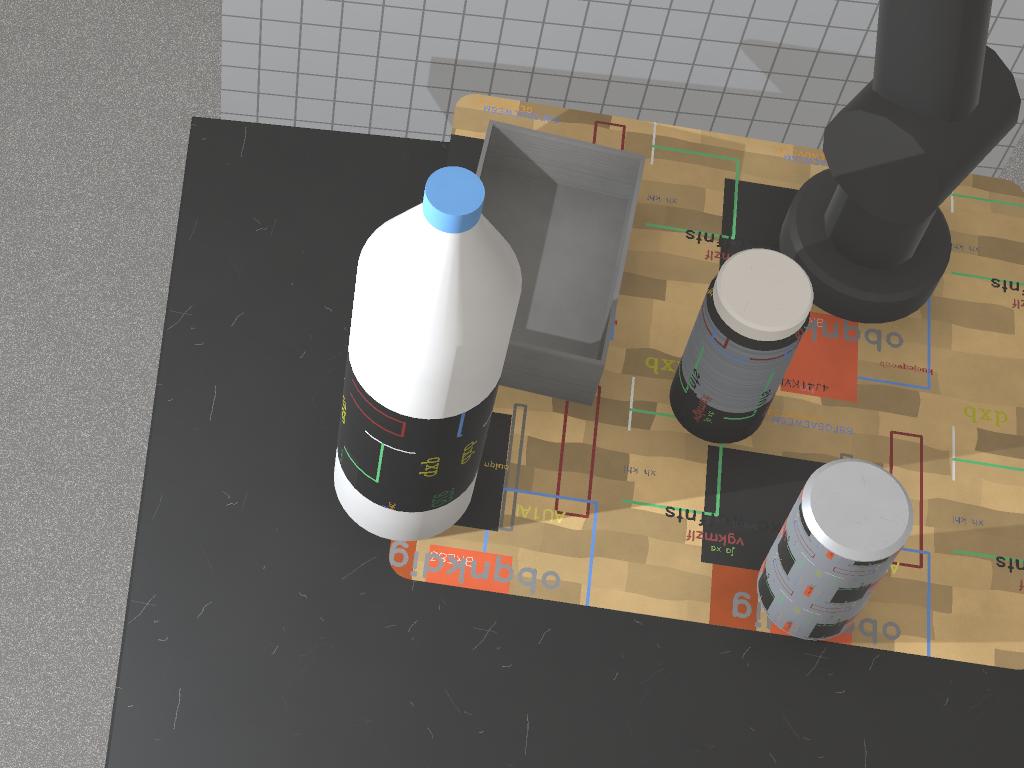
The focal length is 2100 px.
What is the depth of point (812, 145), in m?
1.986
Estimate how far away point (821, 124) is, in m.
1.958
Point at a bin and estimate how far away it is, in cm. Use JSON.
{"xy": [560, 251], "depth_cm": 141.2}
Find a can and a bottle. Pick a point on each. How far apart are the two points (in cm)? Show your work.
Can: pixel (834, 548), depth ≈ 119.2 cm
Bottle: pixel (424, 361), depth ≈ 110.7 cm
Difference in the image plane ≈ 25.2 cm
Depth difference = 119.2 - 110.7 = 8.5 cm
Total distance = √(difference in the image plane² + depth difference²) = √(25.2² + 8.5²) = 26.6 cm
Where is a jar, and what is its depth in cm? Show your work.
Location: (741, 345)
Opposite edges: (694, 324), (787, 368)
Size in pixels = √((787 - 694)² + (368 - 324)²) = 103 px
Physical size ≈ 6.3 cm
Distance = focal length · physical size / size in pixels = 2100 · 6.3 / 103 = 128.4 cm
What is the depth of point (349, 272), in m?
1.387
